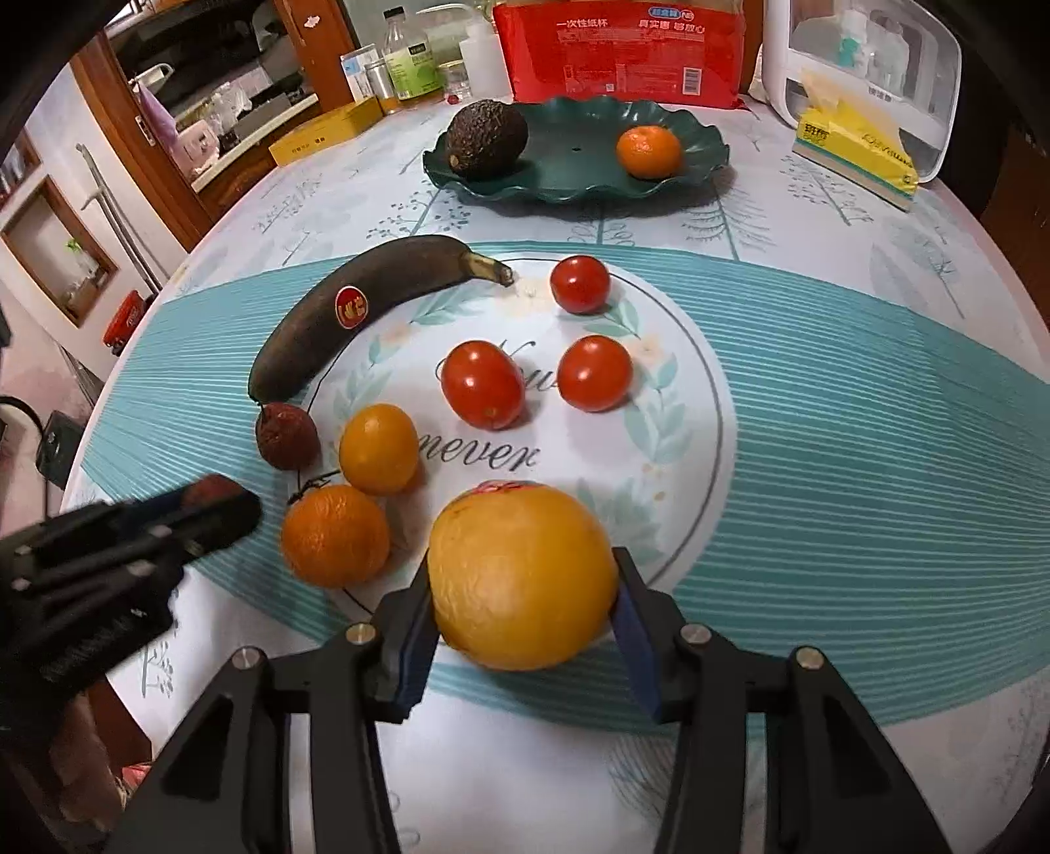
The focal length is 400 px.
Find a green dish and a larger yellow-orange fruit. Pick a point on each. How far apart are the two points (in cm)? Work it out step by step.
Green dish: pixel (566, 161), depth ≈ 24.7 cm
Larger yellow-orange fruit: pixel (523, 567), depth ≈ 8.8 cm
Gap across the image ≈ 24.9 cm
Depth gap = 24.7 - 8.8 = 15.9 cm
Total distance = √(gap across the image² + depth gap²) = √(24.9² + 15.9²) = 29.5 cm
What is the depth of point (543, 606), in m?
0.086
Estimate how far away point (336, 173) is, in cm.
34.9
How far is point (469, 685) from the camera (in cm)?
12.0
